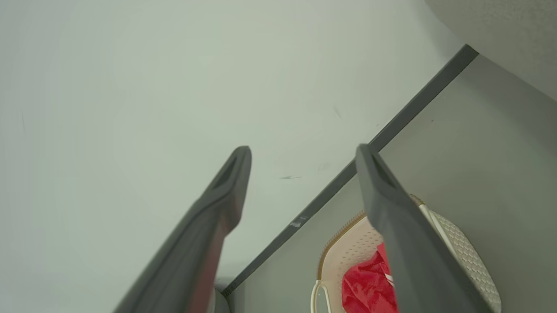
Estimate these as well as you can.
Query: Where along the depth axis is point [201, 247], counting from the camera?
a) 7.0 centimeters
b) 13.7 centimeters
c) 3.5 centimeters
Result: a
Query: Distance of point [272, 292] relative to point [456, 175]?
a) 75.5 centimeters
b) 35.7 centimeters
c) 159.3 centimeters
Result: a
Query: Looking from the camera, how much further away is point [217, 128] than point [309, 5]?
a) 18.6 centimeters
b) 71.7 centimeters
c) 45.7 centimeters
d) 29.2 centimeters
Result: a
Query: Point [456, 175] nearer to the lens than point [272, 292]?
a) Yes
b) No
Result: a
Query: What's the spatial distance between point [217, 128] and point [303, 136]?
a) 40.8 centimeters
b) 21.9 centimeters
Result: b
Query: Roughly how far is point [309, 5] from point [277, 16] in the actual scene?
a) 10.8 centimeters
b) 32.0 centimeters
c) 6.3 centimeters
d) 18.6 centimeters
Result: c
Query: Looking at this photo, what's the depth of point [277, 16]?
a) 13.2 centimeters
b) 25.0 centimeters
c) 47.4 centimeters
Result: c
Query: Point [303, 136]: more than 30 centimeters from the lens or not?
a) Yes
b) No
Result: a
